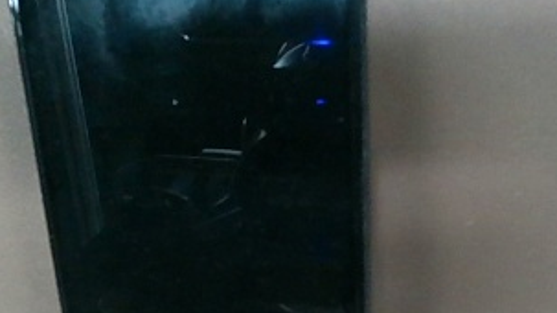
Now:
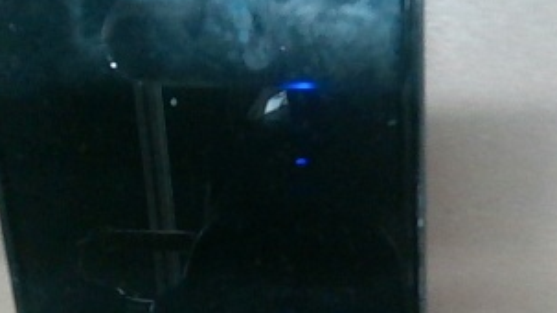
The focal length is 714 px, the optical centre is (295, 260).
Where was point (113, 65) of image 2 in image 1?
moved
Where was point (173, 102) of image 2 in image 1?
moved
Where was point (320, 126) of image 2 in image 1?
moved
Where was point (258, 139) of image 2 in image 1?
moved
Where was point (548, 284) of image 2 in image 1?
out of view
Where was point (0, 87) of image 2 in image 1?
moved
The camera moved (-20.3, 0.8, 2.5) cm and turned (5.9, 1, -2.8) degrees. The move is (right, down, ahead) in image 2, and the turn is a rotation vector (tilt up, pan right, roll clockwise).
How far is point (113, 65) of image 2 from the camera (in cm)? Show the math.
Match in image 1: it moved, so can't triangulate
Depth: about 10.7 cm
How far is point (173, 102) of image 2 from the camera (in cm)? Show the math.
Match in image 1: it moved, so can't triangulate
Depth: about 10.7 cm
